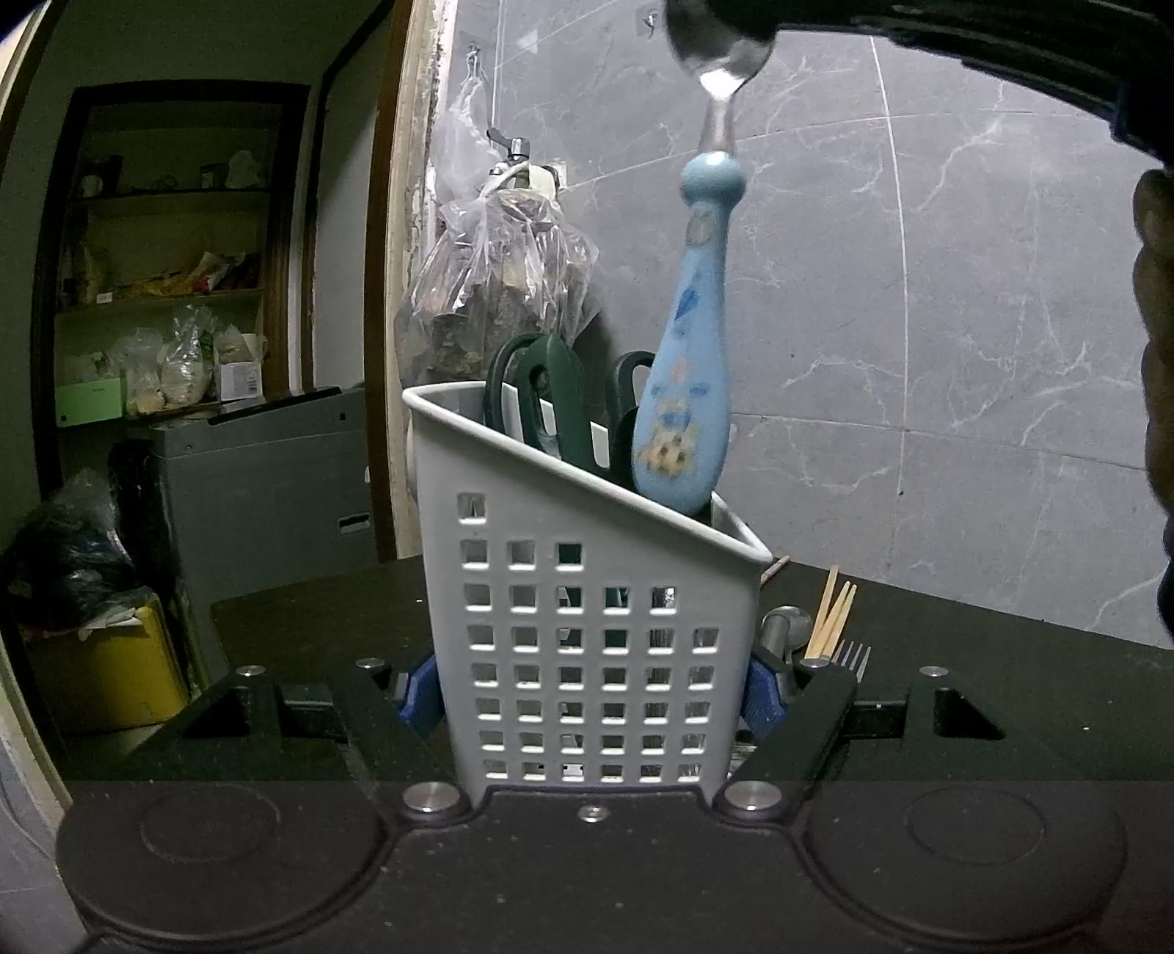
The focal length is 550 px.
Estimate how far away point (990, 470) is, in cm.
37.1
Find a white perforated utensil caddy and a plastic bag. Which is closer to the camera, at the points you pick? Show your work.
White perforated utensil caddy: at (593, 617), depth ~ 10.6 cm
Plastic bag: at (507, 269), depth ~ 50.7 cm
Depths: 10.6 < 50.7
Closer to the camera: white perforated utensil caddy
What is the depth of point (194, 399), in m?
1.44
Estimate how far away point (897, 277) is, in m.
0.40
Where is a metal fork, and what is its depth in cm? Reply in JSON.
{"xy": [862, 654], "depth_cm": 33.5}
